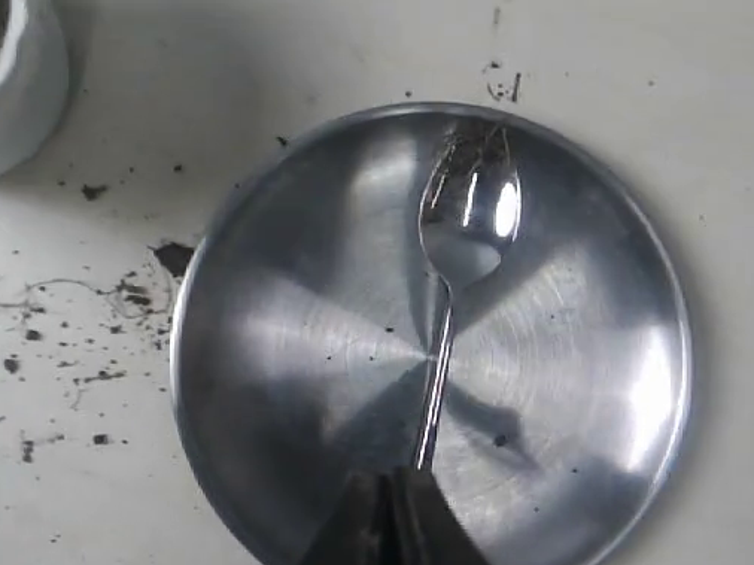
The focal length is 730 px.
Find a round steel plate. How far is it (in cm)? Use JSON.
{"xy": [312, 291], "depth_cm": 29.6}
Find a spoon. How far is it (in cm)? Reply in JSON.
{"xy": [471, 204], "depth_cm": 28.4}
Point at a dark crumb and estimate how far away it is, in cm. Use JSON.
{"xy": [90, 193], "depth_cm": 30.3}
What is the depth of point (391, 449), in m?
0.293
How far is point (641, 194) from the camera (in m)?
0.299
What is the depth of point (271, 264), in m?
0.293
